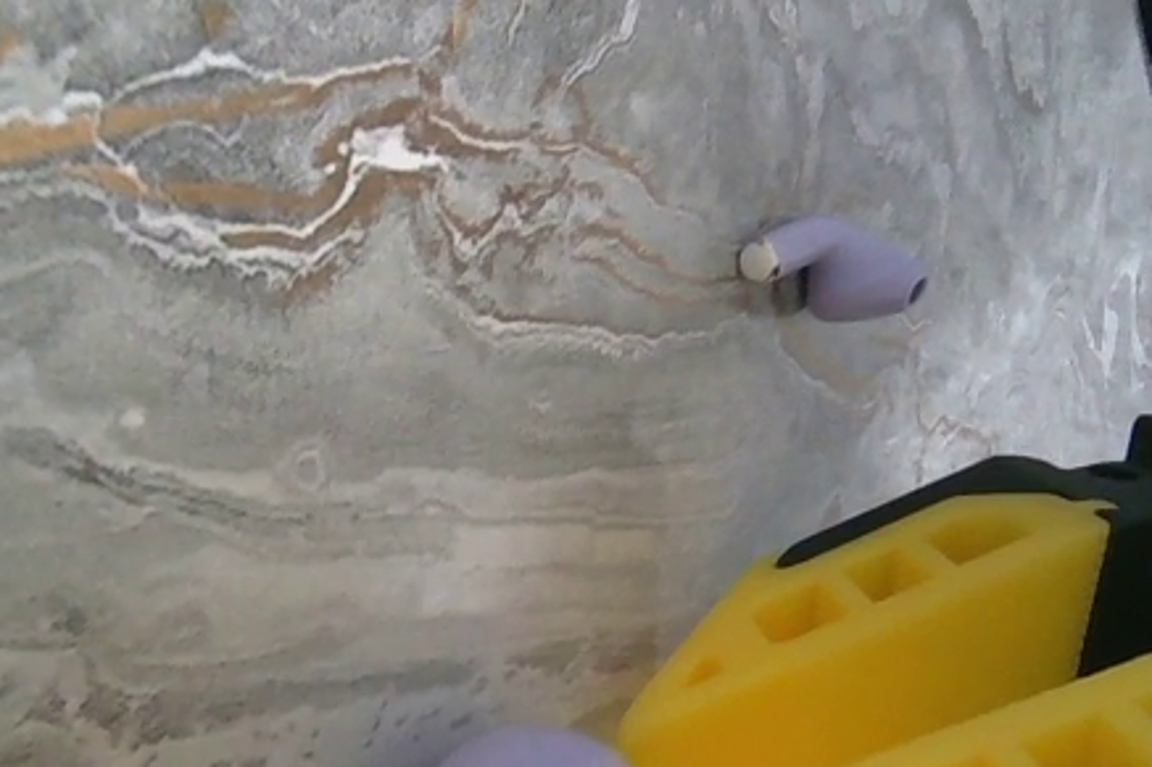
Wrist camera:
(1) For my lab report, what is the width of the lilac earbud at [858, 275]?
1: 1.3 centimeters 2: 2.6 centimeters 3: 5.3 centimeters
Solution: 1
